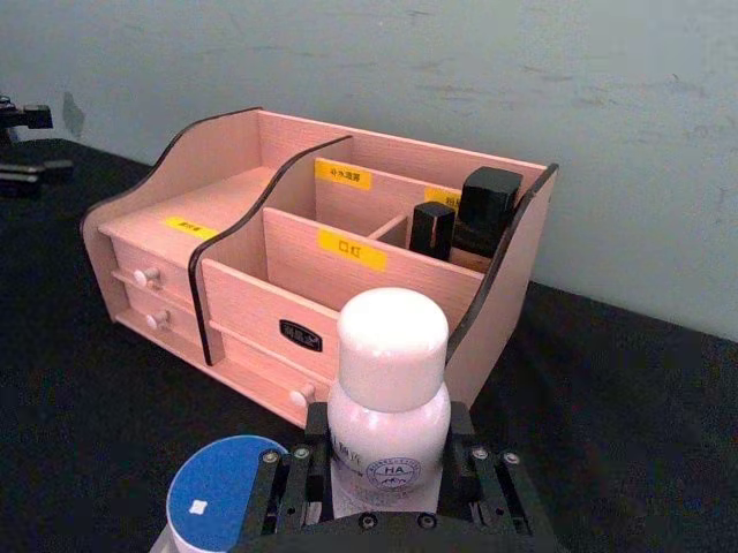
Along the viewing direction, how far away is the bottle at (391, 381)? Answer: 5.0in
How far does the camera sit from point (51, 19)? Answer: 26.0in
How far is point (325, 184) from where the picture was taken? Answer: 13.7in
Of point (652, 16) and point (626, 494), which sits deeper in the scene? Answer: Point (652, 16)
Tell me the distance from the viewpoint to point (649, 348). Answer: 14.1in
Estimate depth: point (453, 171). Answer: 13.5in
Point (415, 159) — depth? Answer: 14.0in
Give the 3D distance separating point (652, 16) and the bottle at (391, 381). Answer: 13.8in
